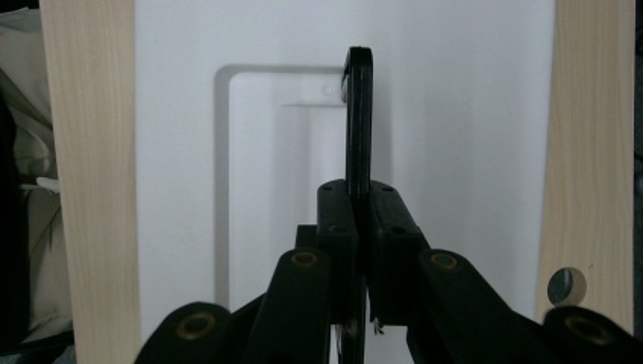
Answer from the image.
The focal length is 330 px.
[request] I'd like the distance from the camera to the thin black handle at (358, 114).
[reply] 9.0 cm
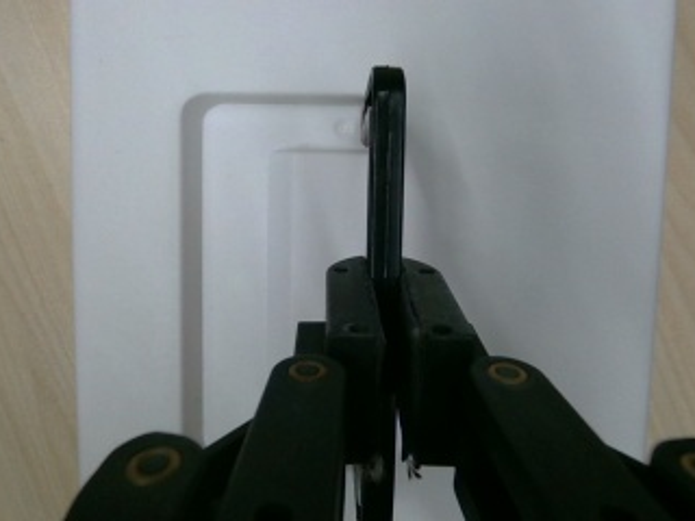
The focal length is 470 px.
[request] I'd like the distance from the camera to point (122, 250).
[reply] 19.3 cm
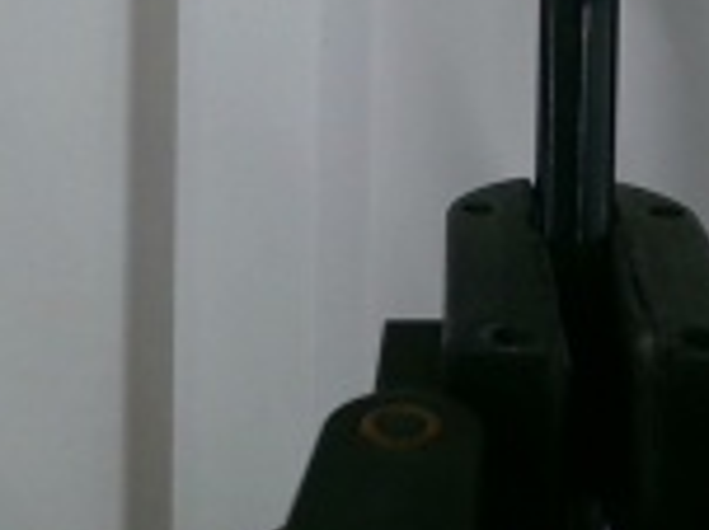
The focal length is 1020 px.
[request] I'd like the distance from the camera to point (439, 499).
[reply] 6.7 cm
